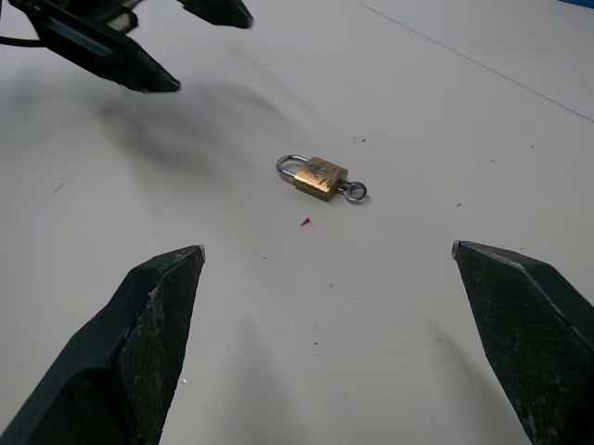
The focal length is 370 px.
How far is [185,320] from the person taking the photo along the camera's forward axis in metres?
0.088

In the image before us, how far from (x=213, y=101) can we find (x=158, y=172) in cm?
8.0

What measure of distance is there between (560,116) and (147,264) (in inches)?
10.89

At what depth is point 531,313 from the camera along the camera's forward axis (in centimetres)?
6.9

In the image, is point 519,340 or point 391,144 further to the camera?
point 391,144

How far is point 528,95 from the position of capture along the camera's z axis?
0.260 m

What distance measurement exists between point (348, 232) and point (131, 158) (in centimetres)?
14.2

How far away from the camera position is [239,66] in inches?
11.79

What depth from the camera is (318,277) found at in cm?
16.5

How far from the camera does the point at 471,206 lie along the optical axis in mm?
189

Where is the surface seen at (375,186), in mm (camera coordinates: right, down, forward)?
(46, -19, 204)

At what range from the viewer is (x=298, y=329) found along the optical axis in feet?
0.483

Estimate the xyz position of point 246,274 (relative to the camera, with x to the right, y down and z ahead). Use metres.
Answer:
(-0.021, 0.024, 0.165)

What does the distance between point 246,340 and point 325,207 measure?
0.084 meters

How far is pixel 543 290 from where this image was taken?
0.067 metres

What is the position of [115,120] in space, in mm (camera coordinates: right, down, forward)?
(-124, -71, 253)

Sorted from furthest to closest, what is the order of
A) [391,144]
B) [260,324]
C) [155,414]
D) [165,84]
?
[391,144], [165,84], [260,324], [155,414]

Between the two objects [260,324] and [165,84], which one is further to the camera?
[165,84]

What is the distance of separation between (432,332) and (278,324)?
2.29 inches

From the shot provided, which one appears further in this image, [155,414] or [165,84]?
[165,84]

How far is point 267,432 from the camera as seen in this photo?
116 mm

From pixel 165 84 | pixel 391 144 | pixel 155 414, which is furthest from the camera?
pixel 391 144

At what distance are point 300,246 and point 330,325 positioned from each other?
0.146ft
